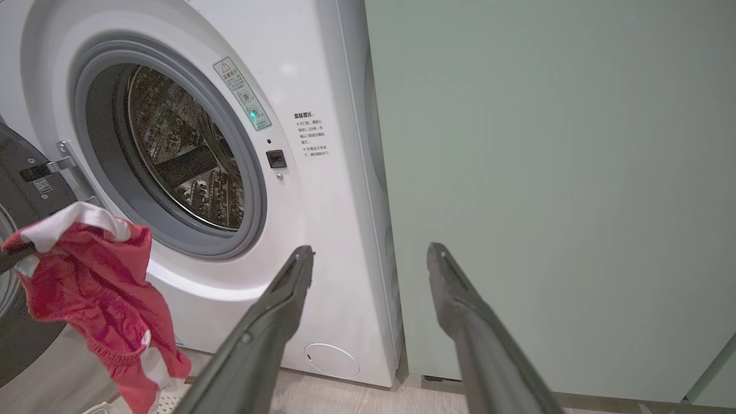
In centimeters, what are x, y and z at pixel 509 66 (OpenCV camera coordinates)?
(12.1, -12.1, 23.5)

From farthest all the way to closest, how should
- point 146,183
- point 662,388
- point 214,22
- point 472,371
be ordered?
point 146,183
point 662,388
point 214,22
point 472,371

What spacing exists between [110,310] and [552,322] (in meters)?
0.528

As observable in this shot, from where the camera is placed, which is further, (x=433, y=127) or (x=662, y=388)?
(x=662, y=388)

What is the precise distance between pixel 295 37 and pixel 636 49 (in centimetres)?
28.7

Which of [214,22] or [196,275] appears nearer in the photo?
[214,22]

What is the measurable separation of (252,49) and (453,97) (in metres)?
0.201

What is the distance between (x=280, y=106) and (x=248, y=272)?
0.317 m

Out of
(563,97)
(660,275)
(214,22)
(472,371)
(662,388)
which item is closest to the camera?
(472,371)

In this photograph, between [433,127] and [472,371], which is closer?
[472,371]

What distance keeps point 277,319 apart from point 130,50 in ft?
1.391

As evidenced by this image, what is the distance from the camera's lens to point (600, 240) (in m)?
0.292

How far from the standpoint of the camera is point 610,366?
14.94 inches

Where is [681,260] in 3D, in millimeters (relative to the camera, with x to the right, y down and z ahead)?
(336, 56, 282)

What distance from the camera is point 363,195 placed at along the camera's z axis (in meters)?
0.336

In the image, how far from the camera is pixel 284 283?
0.279 feet

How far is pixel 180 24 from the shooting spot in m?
0.290

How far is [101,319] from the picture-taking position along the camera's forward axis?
280 mm

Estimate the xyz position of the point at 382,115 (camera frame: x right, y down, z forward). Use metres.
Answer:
(0.014, -0.093, 0.280)

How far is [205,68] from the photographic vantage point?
0.311 metres

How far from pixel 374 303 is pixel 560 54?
1.194ft

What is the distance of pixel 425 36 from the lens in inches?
9.36

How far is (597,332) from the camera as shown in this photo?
0.355m
